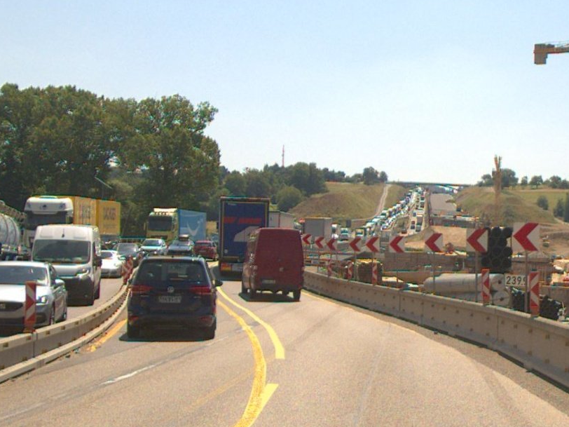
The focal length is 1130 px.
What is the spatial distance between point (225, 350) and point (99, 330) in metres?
4.29

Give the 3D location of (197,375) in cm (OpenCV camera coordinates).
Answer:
(-122, 220, 1625)

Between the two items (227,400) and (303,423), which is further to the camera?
(227,400)

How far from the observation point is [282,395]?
13866 millimetres

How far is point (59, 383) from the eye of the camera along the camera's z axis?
48.8ft

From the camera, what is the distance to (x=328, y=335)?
25421mm

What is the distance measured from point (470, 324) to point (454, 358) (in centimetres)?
476

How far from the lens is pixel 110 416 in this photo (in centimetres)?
1185

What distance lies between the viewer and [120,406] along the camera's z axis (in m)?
12.7

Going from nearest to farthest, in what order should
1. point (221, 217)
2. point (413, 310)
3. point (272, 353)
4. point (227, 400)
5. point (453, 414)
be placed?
point (453, 414), point (227, 400), point (272, 353), point (413, 310), point (221, 217)

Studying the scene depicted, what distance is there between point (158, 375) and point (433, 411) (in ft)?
16.8

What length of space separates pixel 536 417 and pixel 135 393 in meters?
4.88

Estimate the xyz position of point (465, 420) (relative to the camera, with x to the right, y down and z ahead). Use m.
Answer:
(1.89, 2.06, 11.65)

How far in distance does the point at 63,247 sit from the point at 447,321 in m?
16.9

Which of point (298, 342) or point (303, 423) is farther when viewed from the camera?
point (298, 342)

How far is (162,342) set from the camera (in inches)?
882

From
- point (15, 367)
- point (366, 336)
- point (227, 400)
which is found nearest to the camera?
point (227, 400)

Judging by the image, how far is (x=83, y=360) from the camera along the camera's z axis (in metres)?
18.5

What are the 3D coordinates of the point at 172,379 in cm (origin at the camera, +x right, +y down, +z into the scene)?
(-153, 216, 1567)

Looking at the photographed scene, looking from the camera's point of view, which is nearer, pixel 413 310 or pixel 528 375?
pixel 528 375

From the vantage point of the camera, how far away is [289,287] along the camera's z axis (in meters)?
42.8

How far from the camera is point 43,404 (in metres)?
12.7

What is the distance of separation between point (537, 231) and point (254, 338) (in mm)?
6664
